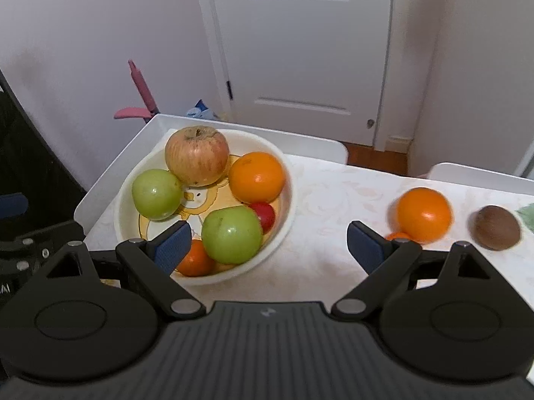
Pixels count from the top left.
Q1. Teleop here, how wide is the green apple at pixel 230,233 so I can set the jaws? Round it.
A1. 5 cm.

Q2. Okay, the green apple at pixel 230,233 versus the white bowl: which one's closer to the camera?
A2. The green apple.

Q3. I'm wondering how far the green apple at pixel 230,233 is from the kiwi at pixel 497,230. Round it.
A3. 27 cm.

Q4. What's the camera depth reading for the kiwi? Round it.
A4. 21 cm.

